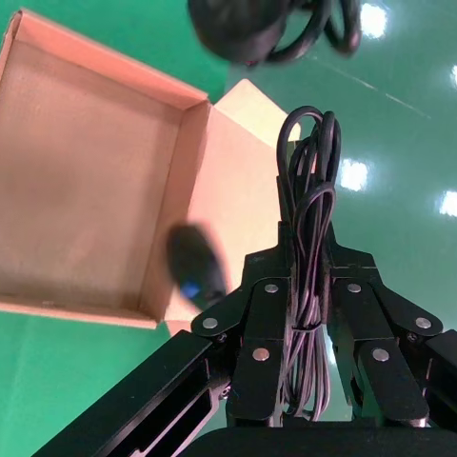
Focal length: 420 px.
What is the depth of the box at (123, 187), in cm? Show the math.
Real size ≈ 24.4 cm
Opposite edges: (82, 320), (160, 73)
Size in the image = √((160 - 82)² + (320 - 73)²) = 259 px
Depth = focal length × real size / size in the image = 420 × 24.4 / 259 = 39.6 cm
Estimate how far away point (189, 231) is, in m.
0.429
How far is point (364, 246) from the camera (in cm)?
66.5
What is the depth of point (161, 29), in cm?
46.2
